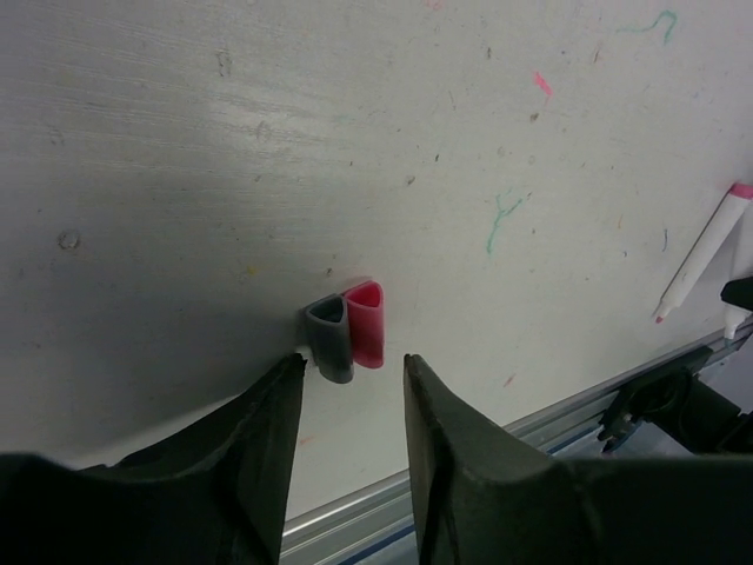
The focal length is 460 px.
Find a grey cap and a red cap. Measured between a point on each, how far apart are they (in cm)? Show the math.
Grey cap: at (330, 337), depth ≈ 14.0 cm
Red cap: at (366, 324), depth ≈ 14.4 cm
Gap in the image plane ≈ 1.2 cm
Depth gap = 14.4 - 14.0 = 0.4 cm
Straight-line distance = √(gap in the image plane² + depth gap²) = √(1.2² + 0.4²) = 1.3 cm
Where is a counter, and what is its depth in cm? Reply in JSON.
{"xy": [177, 143], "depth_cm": 9.4}
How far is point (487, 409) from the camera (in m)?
0.262
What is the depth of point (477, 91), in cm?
13.0
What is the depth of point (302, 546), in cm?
22.0
